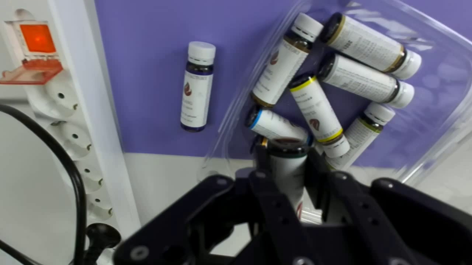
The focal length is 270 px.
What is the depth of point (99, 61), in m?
0.243
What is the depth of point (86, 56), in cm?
22.5
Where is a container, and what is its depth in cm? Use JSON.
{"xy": [423, 133], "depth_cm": 26.4}
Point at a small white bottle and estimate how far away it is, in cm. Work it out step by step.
Position in the image: (364, 130)
Endpoints: (349, 127), (369, 145)
Size in the image = √((369 - 349)² + (145 - 127)²) = 27 px
Physical size ≈ 2.4 cm
Depth = focal length × physical size / size in the image = 270 × 2.4 / 27 = 24.0 cm
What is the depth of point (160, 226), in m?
0.092
